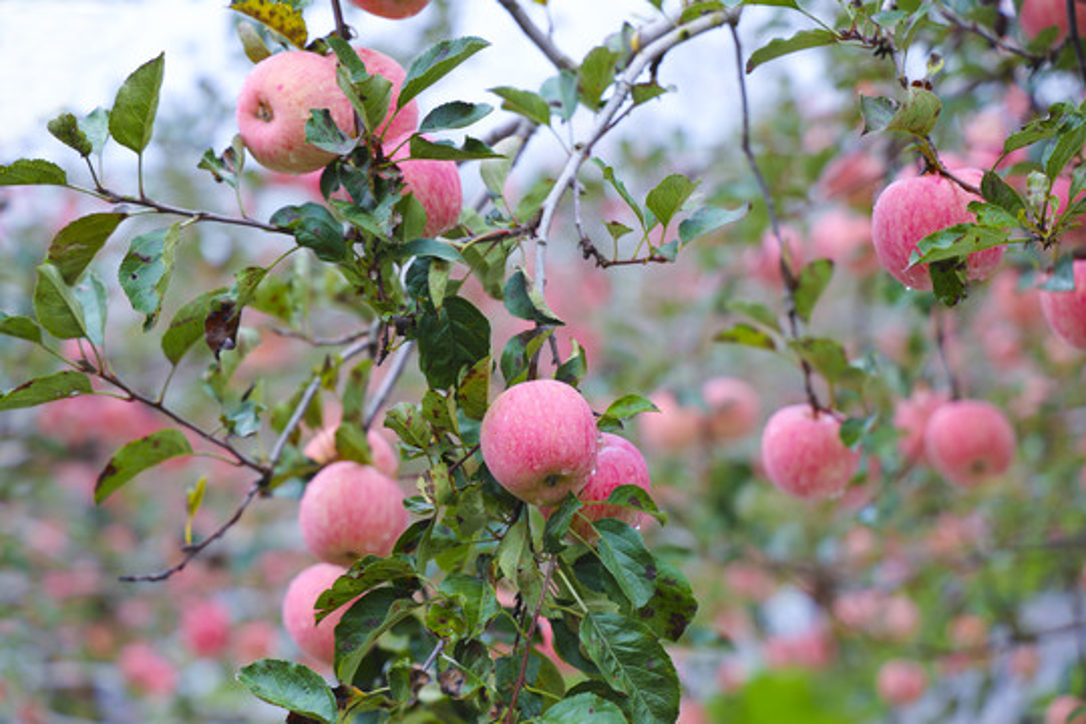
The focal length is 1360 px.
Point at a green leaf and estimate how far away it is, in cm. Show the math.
Pixel: (149, 270)
Edge pixels: (143, 326), (159, 230)
Size in pixels = √((159 − 143)² + (326 − 230)²) = 97 px
Real size ≈ 6.1 cm
Distance from the camera = focal length × real size ÷ size in pixels = 1360 × 6.1 ÷ 97 = 85.5 cm
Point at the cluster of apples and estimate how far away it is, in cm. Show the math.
Pixel: (340, 531)
Edge pixels: (302, 650), (375, 431)
Size in pixels = √((375 − 302)² + (650 − 431)²) = 231 px
Real size ≈ 17.2 cm
Distance from the camera = focal length × real size ÷ size in pixels = 1360 × 17.2 ÷ 231 = 101.3 cm
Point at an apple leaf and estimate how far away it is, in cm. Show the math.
Pixel: (137, 105)
Edge pixels: (125, 147), (159, 55)
Size in pixels = √((159 − 125)² + (147 − 55)²) = 98 px
Real size ≈ 6.3 cm
Distance from the camera = focal length × real size ÷ size in pixels = 1360 × 6.3 ÷ 98 = 87.4 cm
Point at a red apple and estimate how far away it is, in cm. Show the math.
Pixel: (924, 220)
Edge pixels: (875, 242), (980, 200)
Size in pixels = √((980 − 875)² + (242 − 200)²) = 113 px
Real size ≈ 7.4 cm
Distance from the camera = focal length × real size ÷ size in pixels = 1360 × 7.4 ÷ 113 = 89.1 cm
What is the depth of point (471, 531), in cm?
82.5
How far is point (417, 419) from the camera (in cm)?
80.9
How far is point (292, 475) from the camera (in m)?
1.074
